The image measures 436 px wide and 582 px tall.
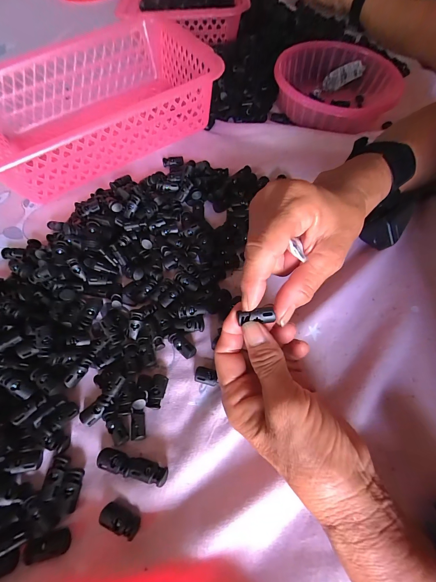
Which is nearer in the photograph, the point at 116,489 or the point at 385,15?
the point at 116,489

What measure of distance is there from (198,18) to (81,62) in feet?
0.629

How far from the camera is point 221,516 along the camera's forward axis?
0.190 metres

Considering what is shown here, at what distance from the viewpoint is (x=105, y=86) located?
42.0cm

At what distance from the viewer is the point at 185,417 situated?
228mm

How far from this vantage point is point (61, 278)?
266 millimetres

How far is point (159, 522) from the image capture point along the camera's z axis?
19.3cm

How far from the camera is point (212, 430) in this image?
8.64 inches

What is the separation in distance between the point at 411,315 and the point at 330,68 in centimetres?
39.7

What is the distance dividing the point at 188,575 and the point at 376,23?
2.560 ft

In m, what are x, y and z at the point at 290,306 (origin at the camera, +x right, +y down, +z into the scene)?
(0.052, 0.011, 0.197)

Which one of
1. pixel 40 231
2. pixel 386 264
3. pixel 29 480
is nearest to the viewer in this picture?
pixel 29 480

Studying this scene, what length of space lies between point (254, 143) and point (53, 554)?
45.6cm

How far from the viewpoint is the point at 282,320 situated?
0.198 metres

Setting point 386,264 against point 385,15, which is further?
point 385,15

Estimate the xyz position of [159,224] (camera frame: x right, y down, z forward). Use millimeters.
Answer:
(-68, -77, 316)

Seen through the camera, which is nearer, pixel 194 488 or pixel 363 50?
pixel 194 488

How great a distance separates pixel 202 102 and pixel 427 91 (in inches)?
17.28

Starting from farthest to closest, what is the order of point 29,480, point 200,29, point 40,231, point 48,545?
point 200,29, point 40,231, point 29,480, point 48,545

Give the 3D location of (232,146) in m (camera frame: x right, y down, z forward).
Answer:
(0.020, -0.200, 0.379)

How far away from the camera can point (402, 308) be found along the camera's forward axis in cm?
26.4

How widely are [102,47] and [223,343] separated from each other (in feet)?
1.478

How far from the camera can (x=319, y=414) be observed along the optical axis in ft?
0.532
